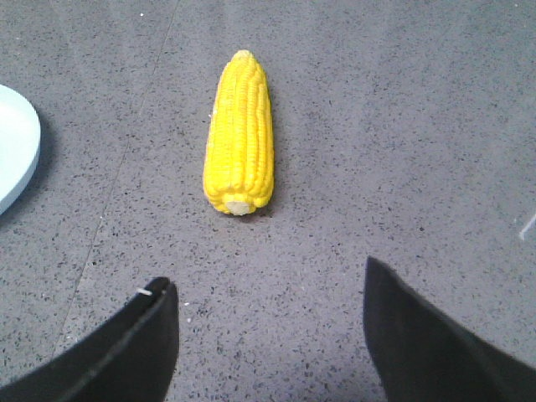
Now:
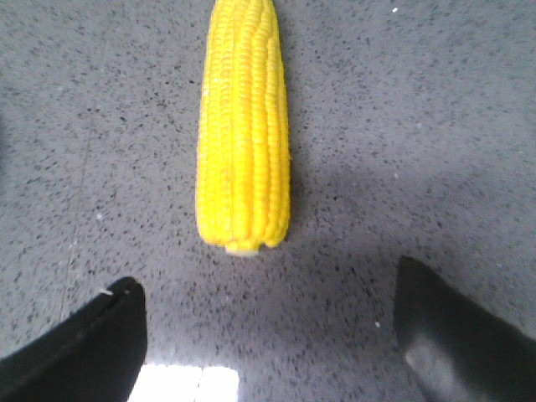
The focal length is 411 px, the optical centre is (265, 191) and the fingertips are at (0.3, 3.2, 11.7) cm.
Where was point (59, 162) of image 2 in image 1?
[99, 165]
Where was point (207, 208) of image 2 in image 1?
[212, 171]
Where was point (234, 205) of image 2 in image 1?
[233, 163]
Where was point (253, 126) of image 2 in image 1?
[248, 123]
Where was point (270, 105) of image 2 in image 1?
[260, 115]
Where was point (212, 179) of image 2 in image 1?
[217, 152]
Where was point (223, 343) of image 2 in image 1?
[217, 285]
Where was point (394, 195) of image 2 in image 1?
[354, 190]
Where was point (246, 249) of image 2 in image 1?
[240, 201]
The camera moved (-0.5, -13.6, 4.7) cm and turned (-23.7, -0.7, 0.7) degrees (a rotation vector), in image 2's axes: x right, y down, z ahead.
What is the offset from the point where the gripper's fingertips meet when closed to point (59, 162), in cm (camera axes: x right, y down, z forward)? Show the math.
In image 1: (99, 165)
Lens distortion: small
Without the rotation = (99, 165) rotated by (23.7, 0.7, -0.7) degrees = (84, -18)
Shift in y = -18 - 162 = -180 px
Pixels from centre = -18 - 191 = -209 px
Depth = (focal length * move down - pixels from centre * move ahead) / shift = (411 * (-13.6) - (-209) * 4.7) / (-180) = (-5589.6 - (-982.3)) / (-180) = -4607.3 / (-180) = 25.6 cm
Right of the camera ≈ -12.7 cm
Down from the camera ≈ -1.7 cm
From the fingertips = (right, down, depth) - fingertips = (-12.7, -1.7, 25.6) - (0.3, 3.2, 11.7) = (-13.0, -4.9, 13.9) cm
Would closing now pinch that exact spot? no
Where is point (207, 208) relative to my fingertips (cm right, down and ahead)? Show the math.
In image 1: (212, 171)
Lens distortion: small
Without the rotation = (212, 171) rotated by (23.7, 0.7, -0.7) degrees = (210, -13)
Shift in y = -13 - 208 = -221 px
Pixels from centre = -13 - 191 = -204 px
Depth = (focal length * move down - pixels from centre * move ahead) / shift = (411 * (-13.6) - (-204) * 4.7) / (-221) = (-5589.6 - (-958.8)) / (-221) = -4630.8 / (-221) = 21.0 cm
Right of the camera = (x - centre x) * depth / focal length = (207 - 265) * 21.0 / 411 = -3.0 cm
Down from the camera = (y - centre y) * depth / focal length = (208 - 191) * 21.0 / 411 = 0.9 cm
From the fingertips = (right, down, depth) - fingertips = (-3.0, 0.9, 21.0) - (0.3, 3.2, 11.7) = (-3.3, -2.3, 9.3) cm
Would closing now pinch that exact spot? no
